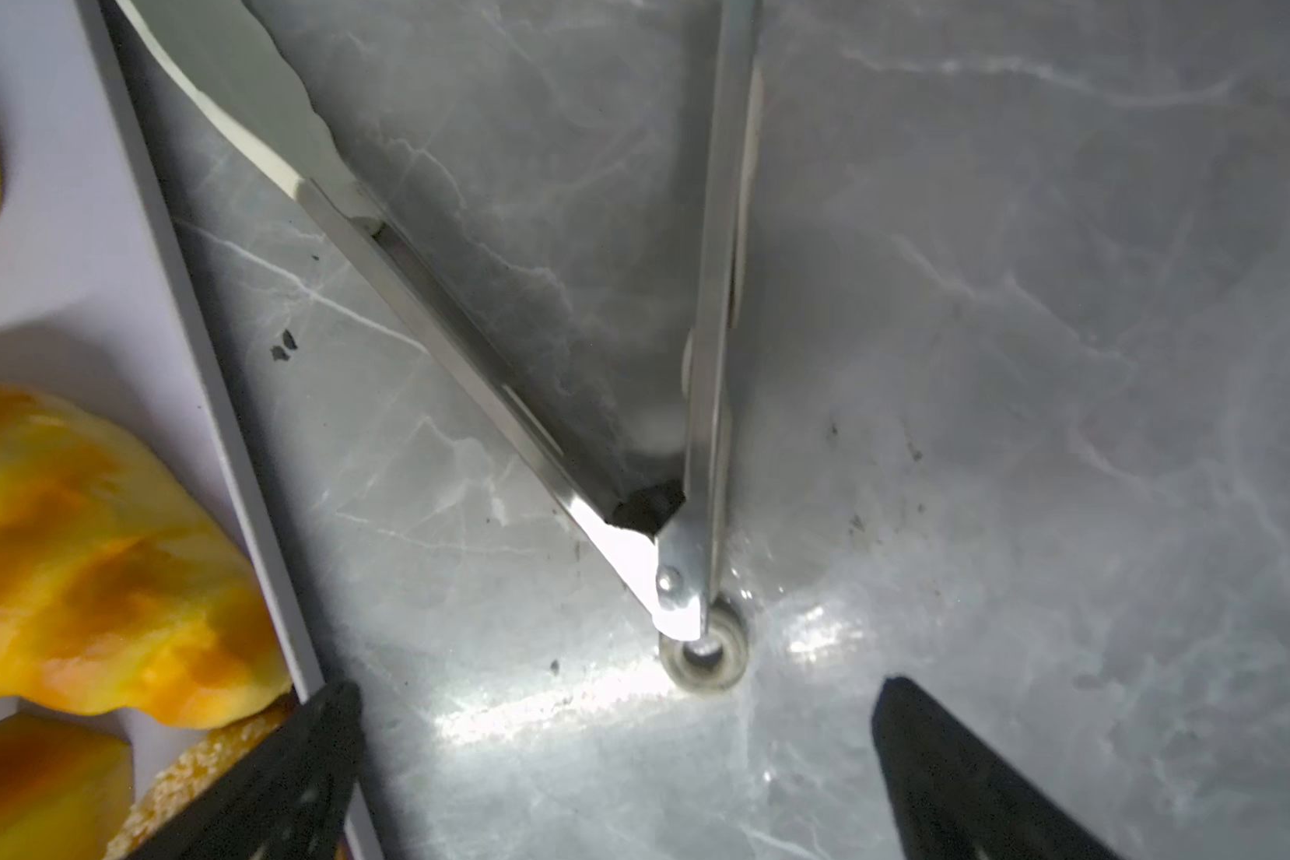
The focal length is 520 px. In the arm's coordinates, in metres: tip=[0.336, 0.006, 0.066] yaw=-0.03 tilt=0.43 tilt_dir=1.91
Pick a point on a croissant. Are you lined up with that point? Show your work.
Croissant: at (38, 572)
Spot straight below the gripper: (633, 610)
Gap right in the image ≈ -0.146 m
Gap up in the image ≈ 0.010 m
Image right, in the arm's axes = (cos(yaw), sin(yaw)) = (cos(-0.03), sin(-0.03)) = (1.000, -0.030)
Image up, in the arm's axes = (-sin(yaw), cos(yaw)) = (0.030, 1.000)
Move = gap right × image right + gap up × image up = -0.146 × (1.000, -0.030) + 0.010 × (0.030, 1.000) = (-0.146, 0.014) m
New position = tip + move = (0.336, 0.006) + (-0.146, 0.014) = (0.190, 0.020) m
Length of the move = √((-0.146)² + 0.014²) = 0.147 m
Lined up (within 0.02 m)? 0.147 ≥ 0.02, so no
